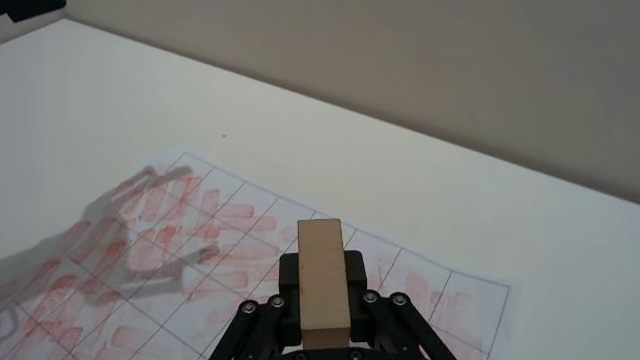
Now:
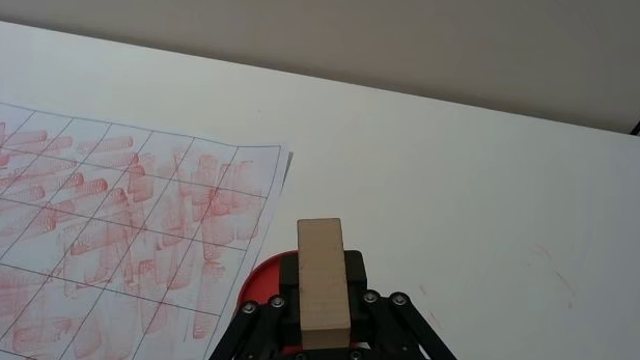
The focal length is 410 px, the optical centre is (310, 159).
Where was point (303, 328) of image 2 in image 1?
on the gripper
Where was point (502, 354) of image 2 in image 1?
out of view
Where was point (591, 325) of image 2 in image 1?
out of view
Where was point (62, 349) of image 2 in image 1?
out of view
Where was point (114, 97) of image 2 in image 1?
[319, 180]
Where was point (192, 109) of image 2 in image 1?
[400, 211]
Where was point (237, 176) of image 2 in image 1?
[451, 313]
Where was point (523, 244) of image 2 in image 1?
out of view
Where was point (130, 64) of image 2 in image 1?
[336, 145]
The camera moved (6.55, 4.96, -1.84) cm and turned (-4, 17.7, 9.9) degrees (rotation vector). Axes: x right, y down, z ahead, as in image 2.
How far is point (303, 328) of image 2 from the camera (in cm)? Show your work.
In image 1: it moves with the camera, so can't triangulate
Depth by eye ≈ 13.9 cm
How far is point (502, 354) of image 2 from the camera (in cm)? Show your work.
In image 1: out of view, so can't triangulate
Depth by eye ≈ 19.9 cm
